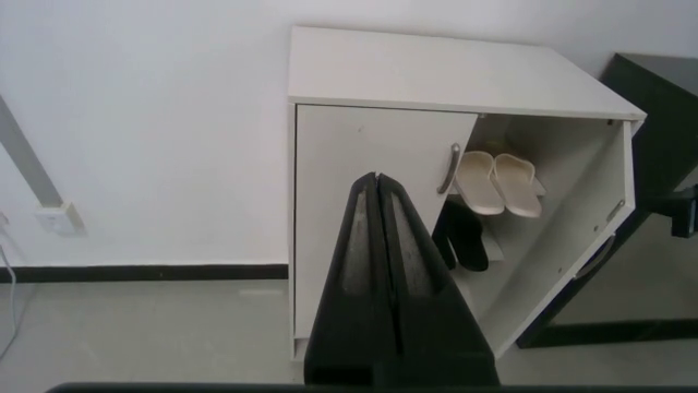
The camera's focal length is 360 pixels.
### Which is further into the scene, point [166, 137] or point [569, 204]? Answer in a sentence.
I think point [166, 137].

### Distance of point [402, 140] relative to point [319, 21]? Answer in a sentence.
It's about 29.7 cm.

### depth of point [546, 257]
Tell me briefly.
64.3 cm, roughly.

### Find the distance between point [319, 21] and the camera. Tell me briefly.
Estimated at 60.3 cm.

